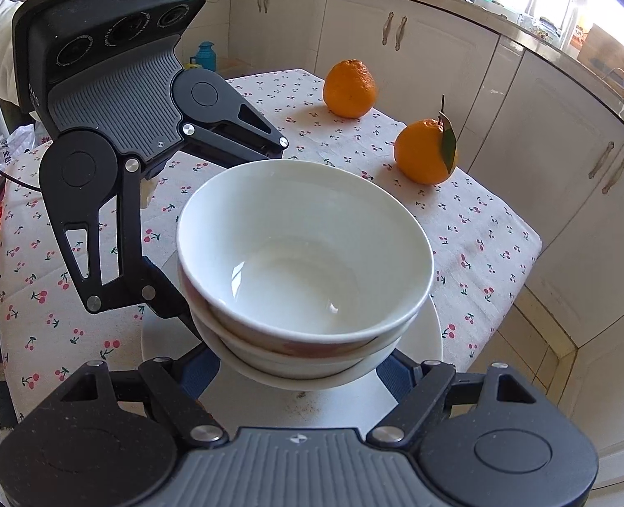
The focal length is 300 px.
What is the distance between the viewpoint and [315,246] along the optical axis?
157 mm

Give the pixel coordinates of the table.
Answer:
(485, 234)

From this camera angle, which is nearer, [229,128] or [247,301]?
[247,301]

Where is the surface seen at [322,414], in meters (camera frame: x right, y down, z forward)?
(0.007, 0.099, 0.172)

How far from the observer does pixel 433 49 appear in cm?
81.6

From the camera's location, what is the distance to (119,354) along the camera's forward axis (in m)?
0.180

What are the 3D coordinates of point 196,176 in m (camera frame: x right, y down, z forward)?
(-0.123, -0.085, 0.310)

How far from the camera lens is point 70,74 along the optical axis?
89 millimetres

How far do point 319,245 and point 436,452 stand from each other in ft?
0.396

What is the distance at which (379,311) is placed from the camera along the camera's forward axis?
12.5 centimetres

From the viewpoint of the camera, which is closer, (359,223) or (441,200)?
(359,223)

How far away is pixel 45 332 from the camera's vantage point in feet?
0.560

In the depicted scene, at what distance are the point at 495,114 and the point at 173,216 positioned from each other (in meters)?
0.961

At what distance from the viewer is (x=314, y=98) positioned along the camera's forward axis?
480 mm

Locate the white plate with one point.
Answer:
[430, 333]

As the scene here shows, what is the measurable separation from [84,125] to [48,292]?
6.74 inches

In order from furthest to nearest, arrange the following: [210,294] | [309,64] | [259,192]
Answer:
[309,64]
[259,192]
[210,294]

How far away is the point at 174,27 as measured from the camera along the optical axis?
11.9cm

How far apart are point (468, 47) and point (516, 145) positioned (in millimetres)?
343
